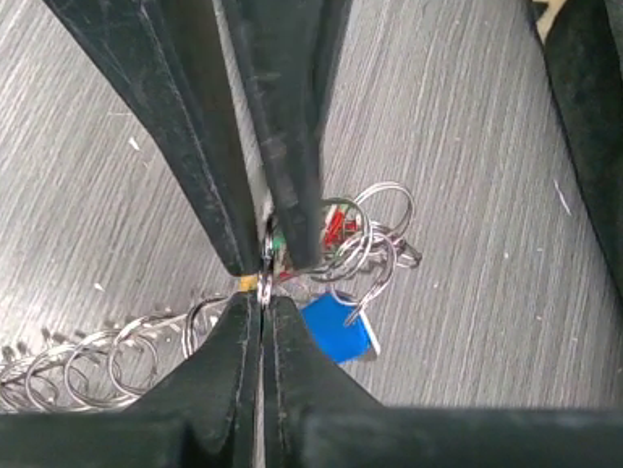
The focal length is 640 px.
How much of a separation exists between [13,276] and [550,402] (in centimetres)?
30.8

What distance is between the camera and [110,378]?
302 mm

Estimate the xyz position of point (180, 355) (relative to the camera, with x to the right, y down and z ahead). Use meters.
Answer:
(-0.067, 0.062, 0.320)

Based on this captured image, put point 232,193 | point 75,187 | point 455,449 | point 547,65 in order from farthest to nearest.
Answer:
point 547,65, point 75,187, point 232,193, point 455,449

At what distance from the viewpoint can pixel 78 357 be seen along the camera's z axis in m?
0.302

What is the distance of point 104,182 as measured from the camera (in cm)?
32.7

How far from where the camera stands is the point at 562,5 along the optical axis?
1.348 ft

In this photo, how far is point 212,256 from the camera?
337 mm

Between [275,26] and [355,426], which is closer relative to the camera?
[355,426]

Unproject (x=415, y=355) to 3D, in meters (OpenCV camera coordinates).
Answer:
(0.058, 0.068, 0.361)

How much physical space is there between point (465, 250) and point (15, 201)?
10.02 inches

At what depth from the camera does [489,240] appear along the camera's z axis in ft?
1.297

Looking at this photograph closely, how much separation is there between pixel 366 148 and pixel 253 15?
28.7 cm

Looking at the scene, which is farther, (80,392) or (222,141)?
(80,392)

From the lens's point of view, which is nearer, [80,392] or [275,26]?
[275,26]

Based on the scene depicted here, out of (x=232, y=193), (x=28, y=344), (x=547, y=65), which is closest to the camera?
(x=232, y=193)

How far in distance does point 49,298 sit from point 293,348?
0.773ft

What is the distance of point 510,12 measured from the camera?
1.462 ft

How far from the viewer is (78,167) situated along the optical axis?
325 millimetres

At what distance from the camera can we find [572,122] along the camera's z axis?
0.412m

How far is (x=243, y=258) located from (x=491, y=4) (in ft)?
1.235

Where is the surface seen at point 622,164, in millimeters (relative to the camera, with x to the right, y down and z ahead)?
(177, -40, 372)

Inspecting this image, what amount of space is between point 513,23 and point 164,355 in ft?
1.058
